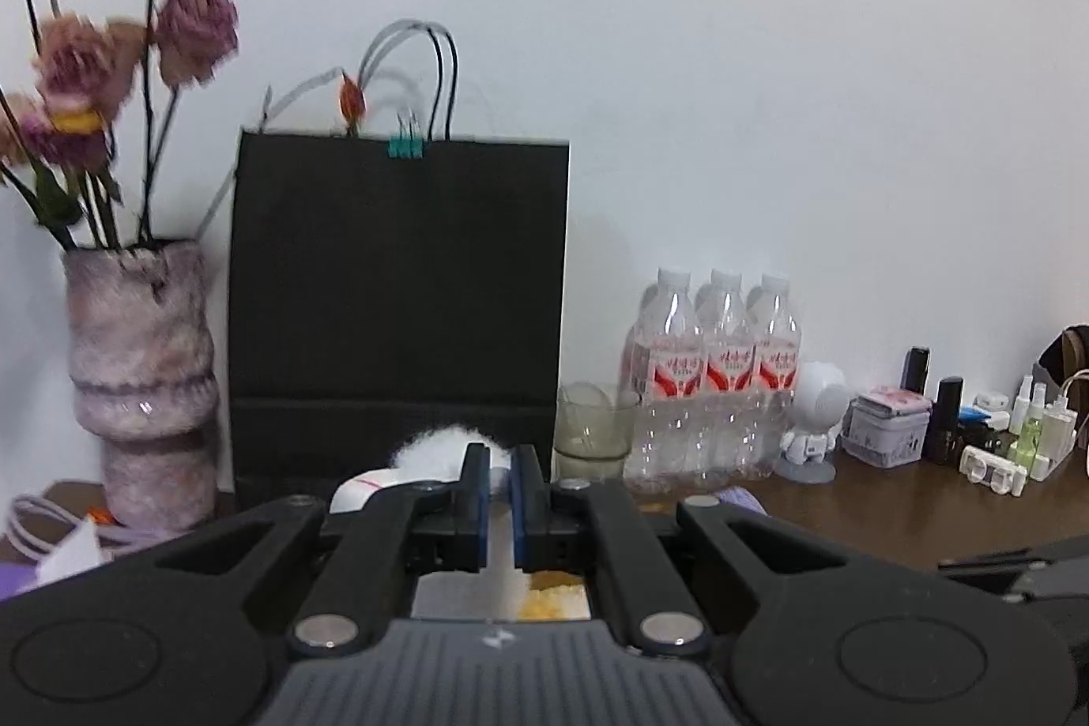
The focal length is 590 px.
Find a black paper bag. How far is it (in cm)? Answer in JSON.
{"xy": [399, 305], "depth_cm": 42.9}
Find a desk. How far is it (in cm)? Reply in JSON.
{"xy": [861, 506], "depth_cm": 51.7}
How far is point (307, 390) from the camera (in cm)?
42.0
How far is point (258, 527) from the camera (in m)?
0.084
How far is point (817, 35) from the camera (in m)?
0.570
